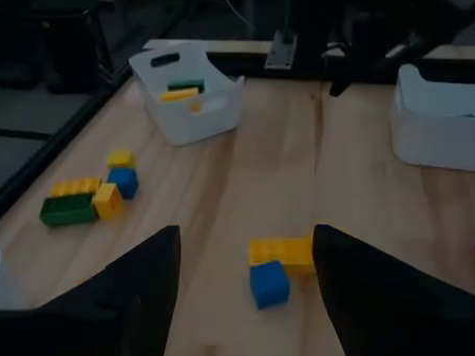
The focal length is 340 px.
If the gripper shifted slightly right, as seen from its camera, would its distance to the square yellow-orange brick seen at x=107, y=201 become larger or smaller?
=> larger
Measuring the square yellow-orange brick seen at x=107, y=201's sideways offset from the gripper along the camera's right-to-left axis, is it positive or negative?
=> positive
